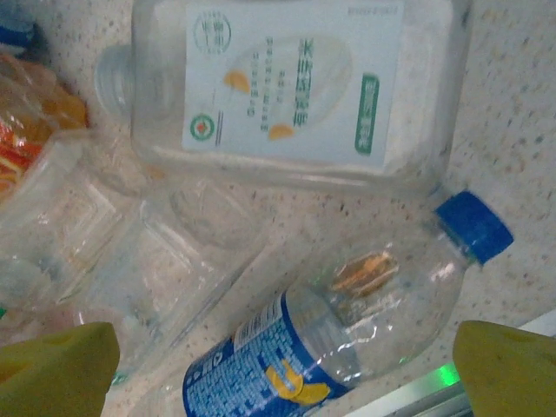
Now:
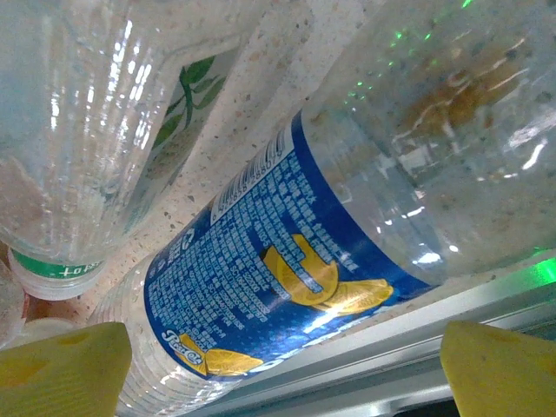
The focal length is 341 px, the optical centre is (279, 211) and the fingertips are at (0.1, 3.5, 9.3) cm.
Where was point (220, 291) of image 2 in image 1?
[238, 391]
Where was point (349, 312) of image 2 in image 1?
[308, 403]
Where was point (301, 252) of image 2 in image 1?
[285, 369]
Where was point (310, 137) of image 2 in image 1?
[290, 309]
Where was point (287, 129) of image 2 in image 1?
[278, 302]
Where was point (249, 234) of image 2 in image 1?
[258, 358]
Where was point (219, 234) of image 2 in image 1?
[240, 357]
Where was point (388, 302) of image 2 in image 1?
[328, 397]
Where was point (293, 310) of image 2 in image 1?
[279, 402]
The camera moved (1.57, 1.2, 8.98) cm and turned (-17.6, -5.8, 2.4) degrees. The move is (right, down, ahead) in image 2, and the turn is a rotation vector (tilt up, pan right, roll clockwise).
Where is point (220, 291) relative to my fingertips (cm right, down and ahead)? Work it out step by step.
In image 1: (238, 391)
Lens distortion: small
Without the rotation = (238, 391) rotated by (17.6, 5.8, -2.4) degrees = (280, 273)
Disparity in x = 280 - 220 = 60 px
Pixels from centre = 280 - 279 = 1 px
Depth = (focal length * move right - pixels from centre * move ahead) / disparity = (341 * 1.57 - 1 * 8.98) / 60 = (535.37 - 8.98) / 60 = 526.39 / 60 = 8.8 cm
Right of the camera = (x - centre x) * depth / focal length = (220 - 279) * 8.8 / 341 = -1.5 cm
Down from the camera = (y - centre y) * depth / focal length = (291 - 211) * 8.8 / 341 = 2.1 cm
From the fingertips = (right, down, depth) - fingertips = (-1.5, 2.1, 8.8) - (0.1, 3.5, 9.3) = (-1.6, -1.4, -0.5) cm
Between the fingers? maybe
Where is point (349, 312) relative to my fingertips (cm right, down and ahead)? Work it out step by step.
In image 1: (308, 403)
Lens distortion: small, but the shift is too small to rely on once the turn is undone
Estimated depth ≈ 7.9 cm
Right of the camera = (x - centre x) * depth / focal length = (349 - 279) * 7.9 / 341 = 1.6 cm
Down from the camera = (y - centre y) * depth / focal length = (312 - 211) * 7.9 / 341 = 2.3 cm
From the fingertips = (right, down, depth) - fingertips = (1.6, 2.3, 7.9) - (0.1, 3.5, 9.3) = (1.5, -1.2, -1.4) cm
Between the fingers? maybe
